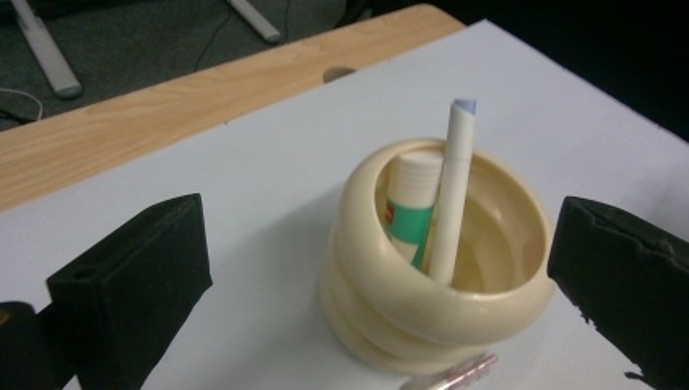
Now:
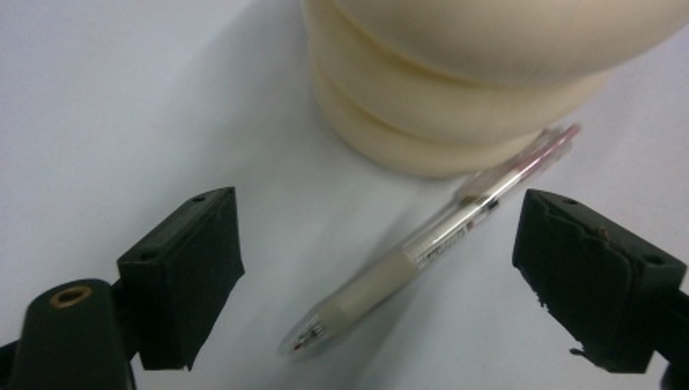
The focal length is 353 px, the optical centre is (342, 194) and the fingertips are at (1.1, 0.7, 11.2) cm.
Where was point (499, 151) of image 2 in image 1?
[435, 364]
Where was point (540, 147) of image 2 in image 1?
[466, 366]
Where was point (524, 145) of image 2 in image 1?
[454, 362]
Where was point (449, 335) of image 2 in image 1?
out of view
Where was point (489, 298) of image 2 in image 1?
out of view
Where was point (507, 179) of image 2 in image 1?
[441, 385]
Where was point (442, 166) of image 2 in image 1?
[396, 367]
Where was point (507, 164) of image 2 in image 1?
[441, 375]
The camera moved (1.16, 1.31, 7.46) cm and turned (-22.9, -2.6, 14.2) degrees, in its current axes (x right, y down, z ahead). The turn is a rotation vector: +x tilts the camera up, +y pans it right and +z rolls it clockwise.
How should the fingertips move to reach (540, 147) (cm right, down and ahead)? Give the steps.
Match in image 1: (466, 366)
Lens distortion: small
Corrected for the turn = (466, 366) rotated by (22.9, 2.6, -14.2) degrees = (492, 182)
Disparity in x = 492 − 540 = -48 px
Pixels from centre = 492 − 342 = 150 px
Depth = (focal length × move right − pixels from centre × move ahead) / disparity = (353 × 1.16 − 150 × 7.46) / (-48) = (409.48 − 1119) / (-48) = -709.52 / (-48) = 14.8 cm
Right of the camera = (x − centre x) × depth / focal length = (540 − 342) × 14.8 / 353 = 8.3 cm
Down from the camera = (y − centre y) × depth / focal length = (147 − 194) × 14.8 / 353 = -2.0 cm
Offset = (right, down, depth) − fingertips = (8.3, -2.0, 14.8) − (1.1, 0.7, 11.2) = (7.2, -2.7, 3.6) cm
If I closed now, would that point be between the fingertips? no
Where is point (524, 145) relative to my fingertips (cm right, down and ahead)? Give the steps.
Match in image 1: (454, 362)
Lens distortion: small
Corrected for the turn = (454, 362) rotated by (22.9, 2.6, -14.2) degrees = (480, 181)
Disparity in x = 480 − 524 = -44 px
Pixels from centre = 480 − 342 = 138 px
Depth = (focal length × move right − pixels from centre × move ahead) / disparity = (353 × 1.16 − 138 × 7.46) / (-44) = (409.48 − 1029.48) / (-44) = -620 / (-44) = 14.1 cm
Right of the camera = (x − centre x) × depth / focal length = (524 − 342) × 14.1 / 353 = 7.3 cm
Down from the camera = (y − centre y) × depth / focal length = (145 − 194) × 14.1 / 353 = -2.0 cm
Offset = (right, down, depth) − fingertips = (7.3, -2.0, 14.1) − (1.1, 0.7, 11.2) = (6.2, -2.7, 2.9) cm
If I closed now, would that point be between the fingertips? no
